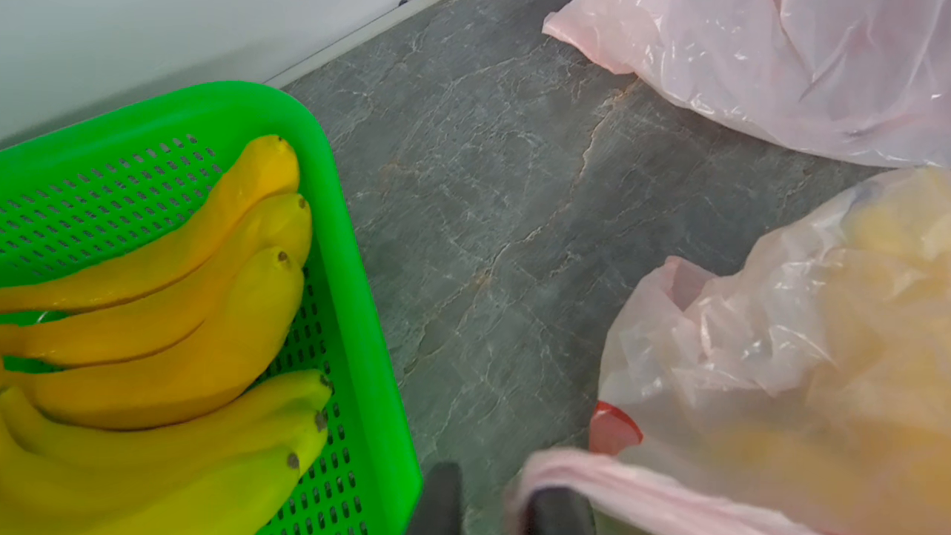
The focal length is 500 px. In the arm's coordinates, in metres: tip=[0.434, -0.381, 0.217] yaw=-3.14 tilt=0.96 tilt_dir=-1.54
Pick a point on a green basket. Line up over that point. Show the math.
Green basket: pixel (57, 203)
Going straight down, the gripper lands at: (482, 490)
Error right in the image ≈ -0.234 m
Error up in the image ≈ 0.129 m
Image right, in the arm's axes = (cos(yaw), sin(yaw)) = (cos(-3.14), sin(-3.14)) = (-1.000, -0.002)
Image up, in the arm's axes = (-sin(yaw), cos(yaw)) = (0.002, -1.000)
Move = error right × image right + error up × image up = -0.234 × (-1.000, -0.002) + 0.129 × (0.002, -1.000) = (0.234, -0.129) m
Goal = tip + move = (0.434, -0.381) + (0.234, -0.129) = (0.668, -0.510) m
Length of the move = √(0.234² + (-0.129)²) = 0.267 m
Lined up to begin with (within 0.02 m)? 0.267 ≥ 0.02, so no
